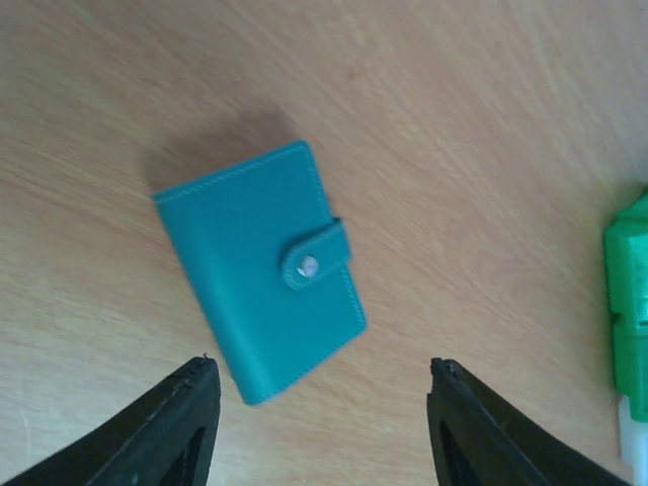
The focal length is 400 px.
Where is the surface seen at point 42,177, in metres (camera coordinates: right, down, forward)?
(-0.102, -0.023, 0.144)

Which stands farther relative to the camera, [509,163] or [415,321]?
[509,163]

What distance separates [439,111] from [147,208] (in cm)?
18.9

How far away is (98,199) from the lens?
155mm

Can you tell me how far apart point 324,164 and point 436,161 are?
9.0cm

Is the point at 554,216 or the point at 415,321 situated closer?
the point at 415,321

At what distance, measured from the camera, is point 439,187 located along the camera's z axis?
10.44 inches

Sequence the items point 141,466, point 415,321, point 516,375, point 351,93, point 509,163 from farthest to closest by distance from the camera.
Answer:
point 516,375 → point 509,163 → point 415,321 → point 351,93 → point 141,466

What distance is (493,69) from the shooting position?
28.3 cm

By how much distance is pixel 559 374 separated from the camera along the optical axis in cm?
39.9

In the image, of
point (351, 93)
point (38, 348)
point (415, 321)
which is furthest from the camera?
point (415, 321)

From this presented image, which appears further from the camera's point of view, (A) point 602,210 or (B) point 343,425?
(A) point 602,210

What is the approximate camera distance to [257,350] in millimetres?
175

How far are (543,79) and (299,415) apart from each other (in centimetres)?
31.7

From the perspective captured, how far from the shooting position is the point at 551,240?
35.9cm

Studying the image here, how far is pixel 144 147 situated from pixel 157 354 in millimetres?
90

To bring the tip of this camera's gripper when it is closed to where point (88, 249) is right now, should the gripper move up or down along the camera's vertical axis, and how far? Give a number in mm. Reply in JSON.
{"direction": "up", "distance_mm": 30}

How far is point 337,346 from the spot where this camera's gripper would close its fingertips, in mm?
107

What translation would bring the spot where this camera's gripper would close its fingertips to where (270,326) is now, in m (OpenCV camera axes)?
(-0.023, 0.005, 0.082)

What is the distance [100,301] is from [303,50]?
14.9 centimetres

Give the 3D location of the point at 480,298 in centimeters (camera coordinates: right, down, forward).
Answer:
(12.3, 4.5, 30.6)

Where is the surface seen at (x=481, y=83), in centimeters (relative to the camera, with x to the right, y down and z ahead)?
(11.3, -11.0, 27.8)

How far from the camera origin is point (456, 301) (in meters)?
0.29

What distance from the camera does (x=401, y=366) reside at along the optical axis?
0.867 feet

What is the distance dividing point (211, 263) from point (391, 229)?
0.12m

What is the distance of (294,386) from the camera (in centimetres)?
21.7

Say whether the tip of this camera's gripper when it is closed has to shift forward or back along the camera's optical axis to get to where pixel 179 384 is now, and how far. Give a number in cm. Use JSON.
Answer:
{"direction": "back", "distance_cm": 1.8}
